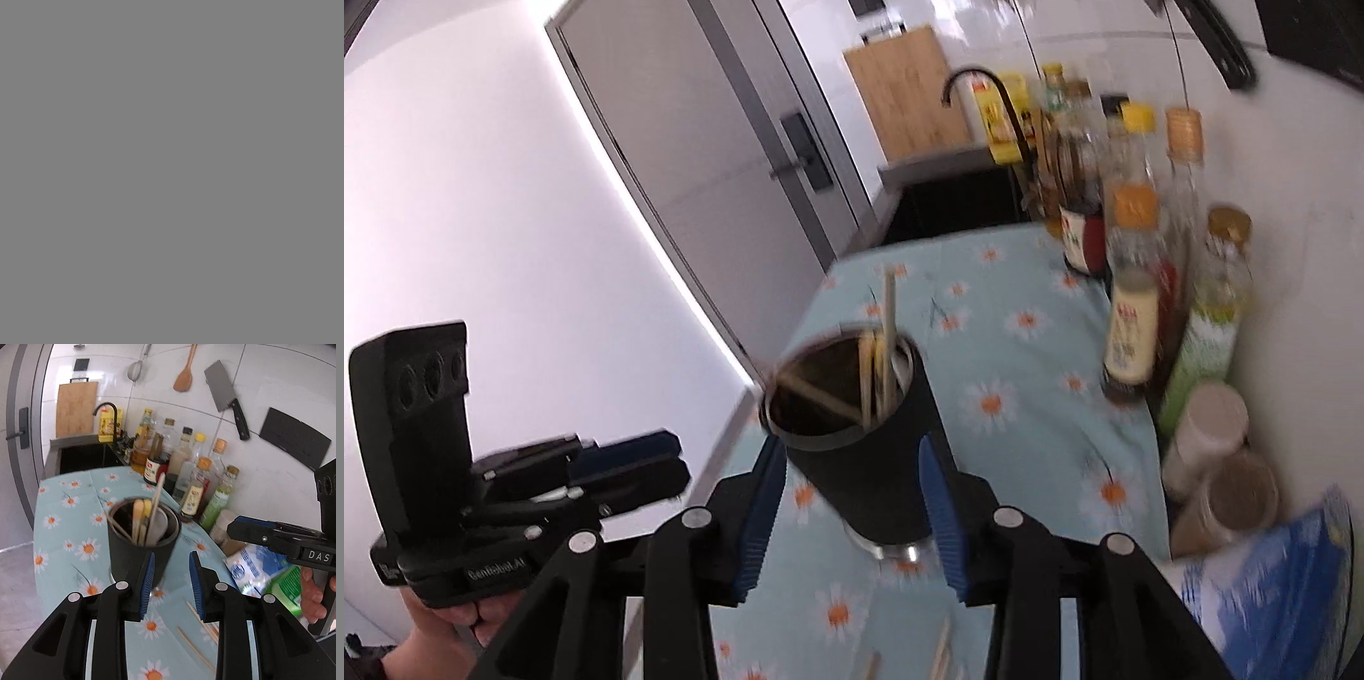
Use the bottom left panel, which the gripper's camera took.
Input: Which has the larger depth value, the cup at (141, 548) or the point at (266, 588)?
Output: the point at (266, 588)
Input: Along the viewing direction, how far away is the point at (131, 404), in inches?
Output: approximately 33.6 in
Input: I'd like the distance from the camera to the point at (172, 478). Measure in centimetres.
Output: approximately 55.3 cm
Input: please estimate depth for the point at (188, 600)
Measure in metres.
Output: approximately 0.294 m
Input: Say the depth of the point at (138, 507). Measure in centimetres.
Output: approximately 25.4 cm
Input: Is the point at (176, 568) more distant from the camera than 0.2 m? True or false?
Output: true
